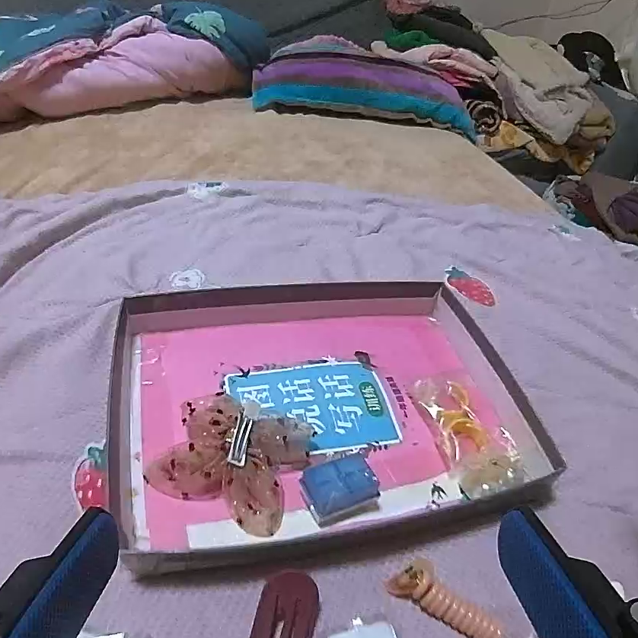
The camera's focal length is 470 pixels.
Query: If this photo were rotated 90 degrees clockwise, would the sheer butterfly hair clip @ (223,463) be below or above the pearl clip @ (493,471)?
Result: above
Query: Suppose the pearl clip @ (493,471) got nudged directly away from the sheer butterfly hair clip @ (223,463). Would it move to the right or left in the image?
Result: right
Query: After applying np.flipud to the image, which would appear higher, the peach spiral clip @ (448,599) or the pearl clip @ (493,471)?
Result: the peach spiral clip
